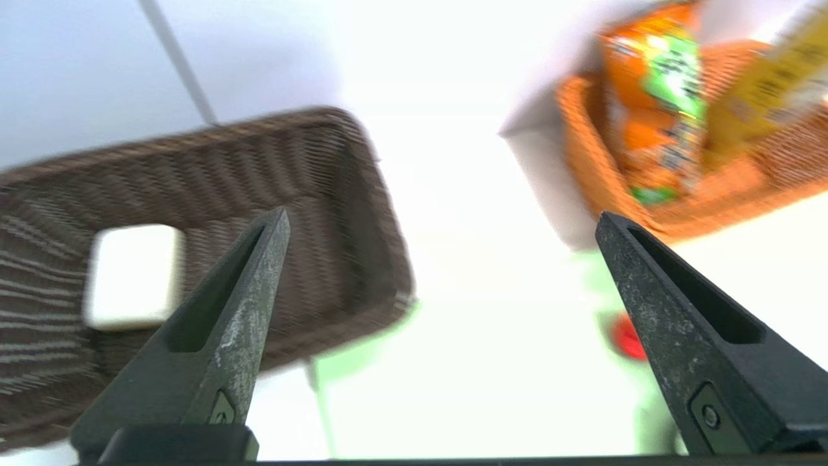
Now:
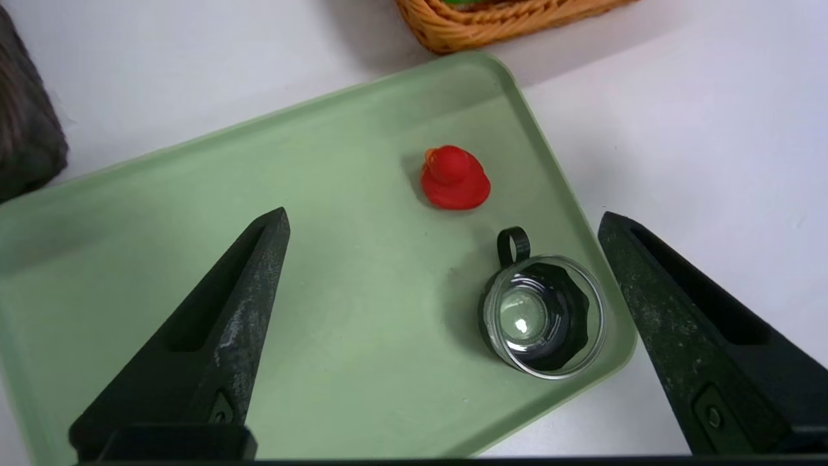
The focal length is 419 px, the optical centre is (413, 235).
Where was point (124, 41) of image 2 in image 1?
[399, 213]
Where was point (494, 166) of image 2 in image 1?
hidden
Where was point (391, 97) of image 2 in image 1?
[582, 264]
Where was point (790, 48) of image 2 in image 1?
out of view
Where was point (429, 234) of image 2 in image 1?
[619, 375]
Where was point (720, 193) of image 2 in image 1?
out of view
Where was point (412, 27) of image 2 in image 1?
[596, 214]
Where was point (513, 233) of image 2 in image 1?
hidden
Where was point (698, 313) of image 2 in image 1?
on the gripper
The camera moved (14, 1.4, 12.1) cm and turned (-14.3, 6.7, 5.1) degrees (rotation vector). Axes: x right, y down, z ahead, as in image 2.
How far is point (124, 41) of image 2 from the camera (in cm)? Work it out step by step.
Same point in image 1: (399, 213)
Lens distortion: small
Corrected for the turn = (399, 213) rotated by (14.3, -6.7, -5.1) degrees = (341, 107)
Parallax in x = 341 - 124 = 217 px
Pixels from centre = 341 - 413 = -72 px
Depth = (focal length * move right - pixels from centre * move ahead) / parallax = (419 * 14 - (-72) * 12.1) / 217 = (5866 - (-871.2)) / 217 = 6737.2 / 217 = 31.0 cm
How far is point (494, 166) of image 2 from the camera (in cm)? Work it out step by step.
Same point in image 1: hidden, so can't triangulate
Estimated depth ~ 32.6 cm
